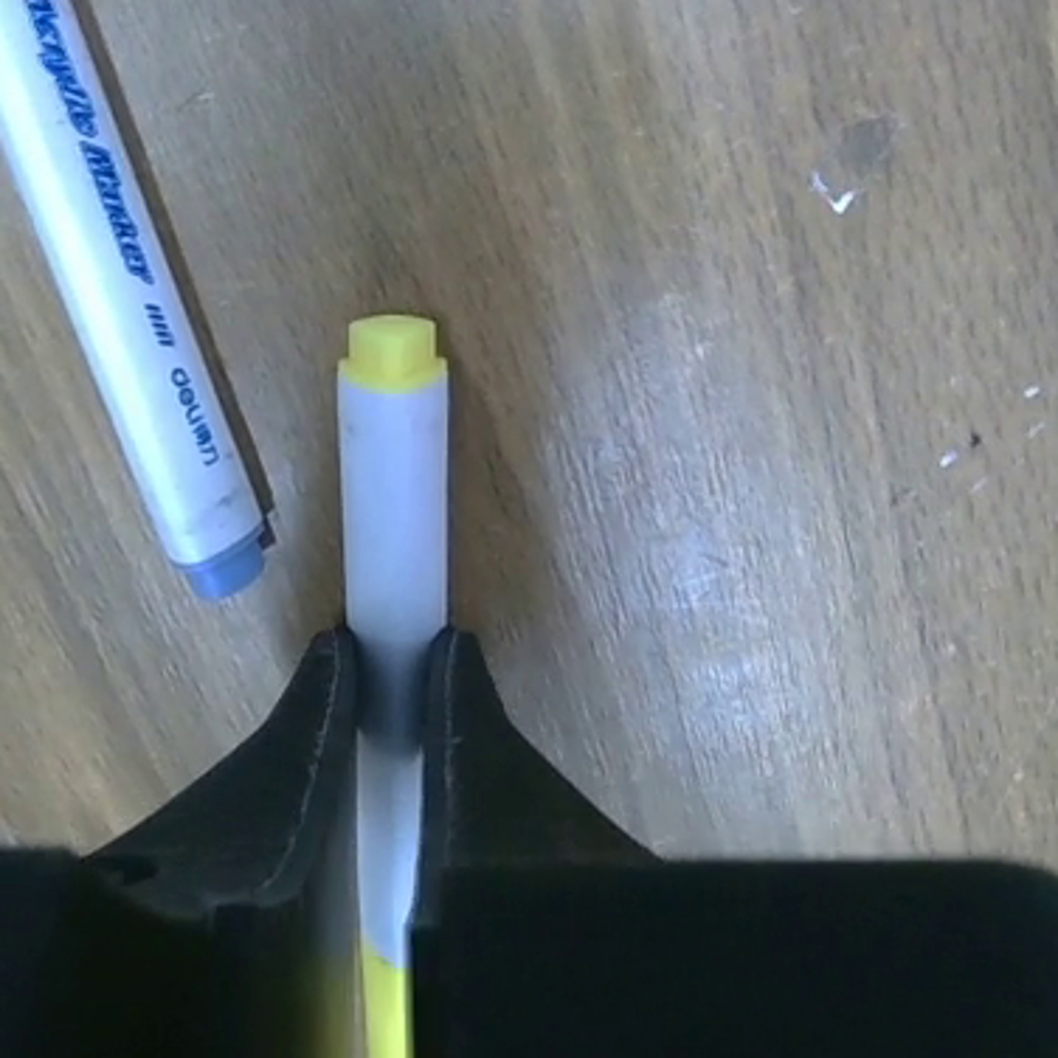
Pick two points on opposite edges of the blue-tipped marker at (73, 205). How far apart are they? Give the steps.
Real size ~ 1.2 cm
Edge pixels: (33, 222), (135, 181)
Size in the image = sqrt((135 - 33)**2 + (222 - 181)**2) = 110 px
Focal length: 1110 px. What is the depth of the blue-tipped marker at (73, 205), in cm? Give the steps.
Distance from the camera = focal length * real size / size in the image = 1110 * 1.2 / 110 = 12.1 cm
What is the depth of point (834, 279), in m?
0.133
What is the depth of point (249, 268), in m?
0.134
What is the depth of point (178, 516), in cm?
13.5
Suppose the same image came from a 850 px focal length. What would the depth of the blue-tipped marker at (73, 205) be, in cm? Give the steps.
Distance from the camera = focal length * real size / size in the image = 850 * 1.2 / 110 = 9.3 cm
